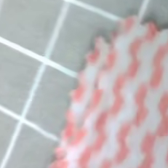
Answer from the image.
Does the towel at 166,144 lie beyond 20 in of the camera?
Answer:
no
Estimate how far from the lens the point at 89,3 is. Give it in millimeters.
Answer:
261 mm
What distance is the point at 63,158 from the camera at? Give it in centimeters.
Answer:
26.0 cm
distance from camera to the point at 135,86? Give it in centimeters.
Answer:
24.1 cm
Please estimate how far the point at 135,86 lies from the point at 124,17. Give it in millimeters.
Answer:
40 mm
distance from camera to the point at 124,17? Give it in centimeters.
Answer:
24.9 cm
